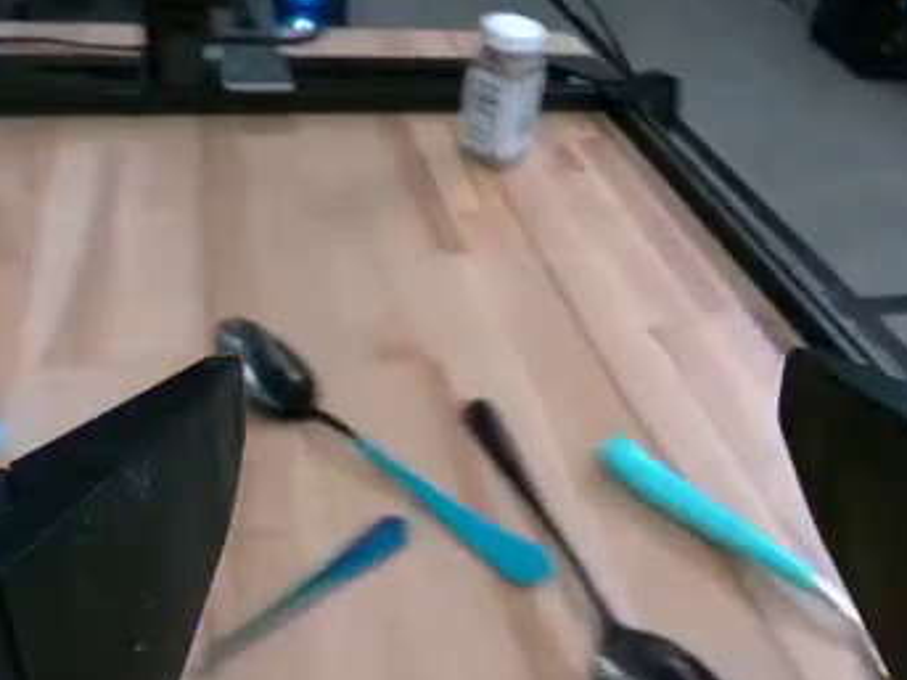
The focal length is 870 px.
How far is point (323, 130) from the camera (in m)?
0.69
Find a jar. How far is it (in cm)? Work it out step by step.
Location: (506, 70)
Opposite edges: (491, 162), (515, 13)
Size in the image = sqrt((515 - 491)^2 + (162 - 13)^2) = 151 px
Actual size: about 11.0 cm
Depth = focal length * actual size / size in the image = 870 * 11.0 / 151 = 63.4 cm
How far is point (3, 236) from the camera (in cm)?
52.2
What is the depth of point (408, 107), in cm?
72.7
